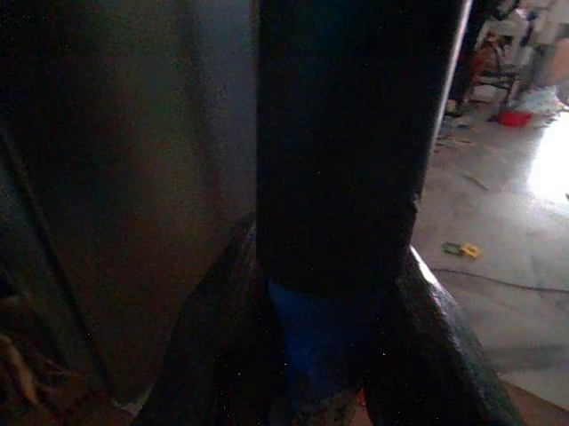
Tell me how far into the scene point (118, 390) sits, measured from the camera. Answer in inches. Roughly 30.6in.
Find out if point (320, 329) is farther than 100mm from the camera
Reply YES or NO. NO
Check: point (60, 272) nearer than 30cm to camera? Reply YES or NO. NO
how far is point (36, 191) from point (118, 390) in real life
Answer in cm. I get 49.3cm.
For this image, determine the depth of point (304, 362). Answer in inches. 2.6in, roughly.
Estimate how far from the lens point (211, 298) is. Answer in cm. That's 6.2cm.
